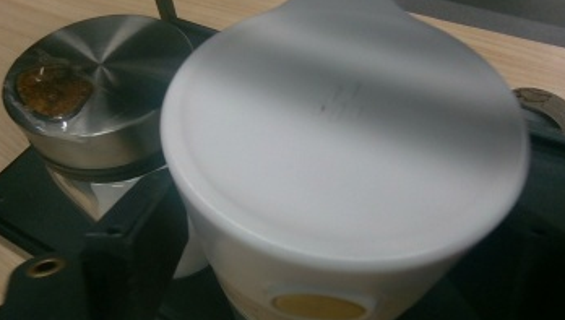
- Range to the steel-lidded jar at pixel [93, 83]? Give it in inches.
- Roughly 3.5 in.
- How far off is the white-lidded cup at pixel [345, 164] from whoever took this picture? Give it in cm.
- Roughly 4.7 cm.
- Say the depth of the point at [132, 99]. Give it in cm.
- Roughly 8.7 cm.
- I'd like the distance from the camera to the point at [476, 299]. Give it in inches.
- Roughly 2.8 in.
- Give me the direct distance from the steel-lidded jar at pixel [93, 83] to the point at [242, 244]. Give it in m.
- Roughly 0.071 m.
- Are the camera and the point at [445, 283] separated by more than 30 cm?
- No.
